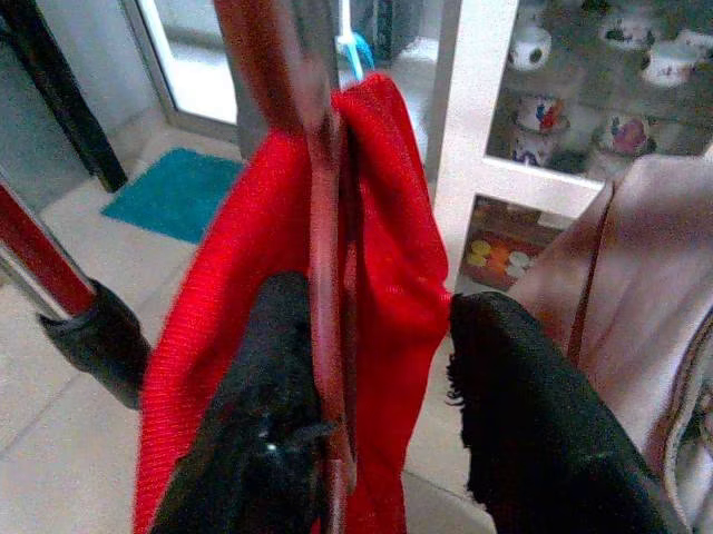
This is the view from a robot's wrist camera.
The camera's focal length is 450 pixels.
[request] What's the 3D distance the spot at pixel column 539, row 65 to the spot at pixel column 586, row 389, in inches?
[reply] Around 22.2 in.
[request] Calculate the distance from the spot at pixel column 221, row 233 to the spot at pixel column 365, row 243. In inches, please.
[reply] Around 1.4 in.
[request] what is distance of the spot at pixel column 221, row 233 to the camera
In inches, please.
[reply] Around 3.4 in.
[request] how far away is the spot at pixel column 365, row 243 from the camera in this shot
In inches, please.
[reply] Around 4.3 in.
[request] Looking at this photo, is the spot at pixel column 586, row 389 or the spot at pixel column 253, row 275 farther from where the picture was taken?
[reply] The spot at pixel column 253, row 275.
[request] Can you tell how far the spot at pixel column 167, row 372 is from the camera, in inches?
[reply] Around 3.1 in.
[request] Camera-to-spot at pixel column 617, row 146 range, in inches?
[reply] Around 22.5 in.
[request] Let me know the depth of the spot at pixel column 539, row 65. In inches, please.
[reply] Around 21.0 in.
